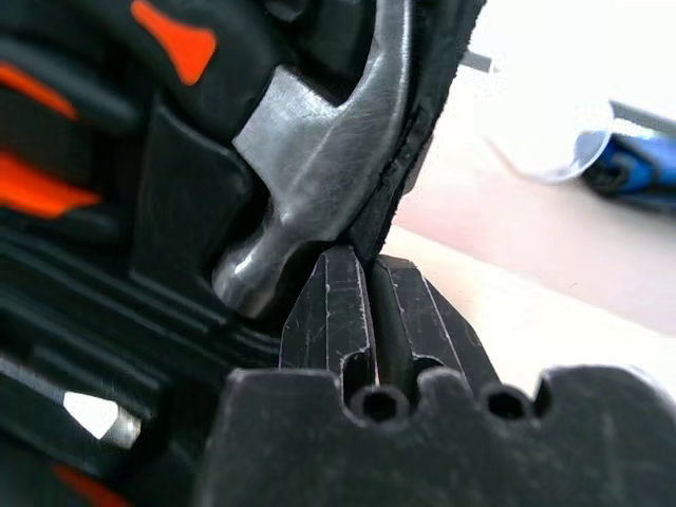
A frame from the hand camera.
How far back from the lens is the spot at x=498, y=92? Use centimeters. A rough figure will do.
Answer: 39 centimeters
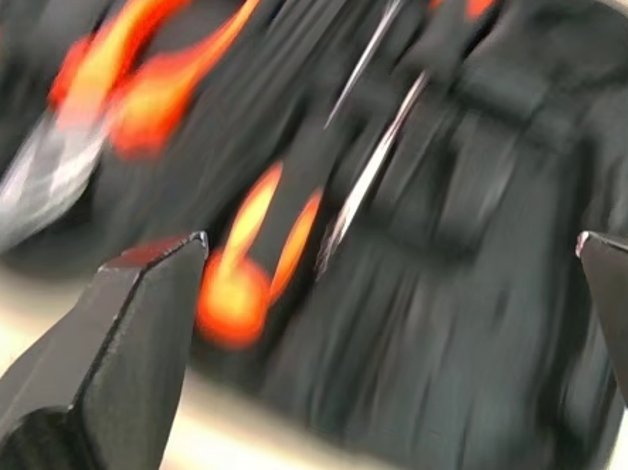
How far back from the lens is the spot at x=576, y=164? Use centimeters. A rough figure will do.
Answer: 21 centimeters
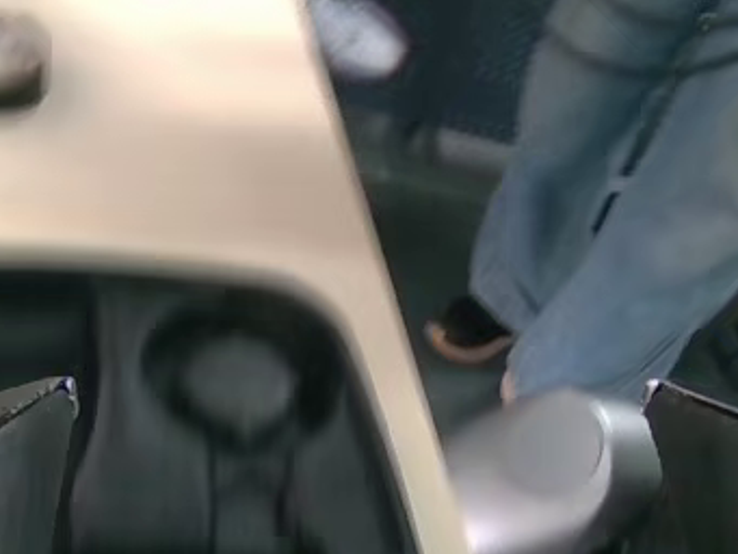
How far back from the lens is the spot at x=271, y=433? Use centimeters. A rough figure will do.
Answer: 23 centimeters
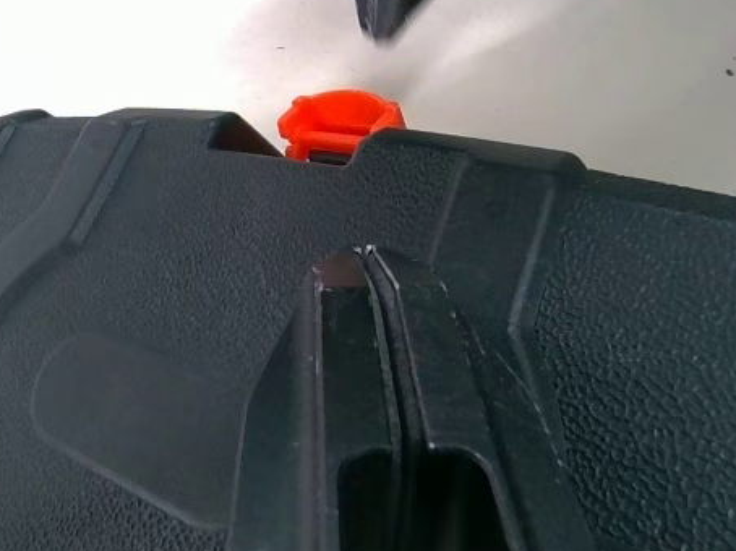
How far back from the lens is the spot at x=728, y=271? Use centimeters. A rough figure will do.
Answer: 10 centimeters
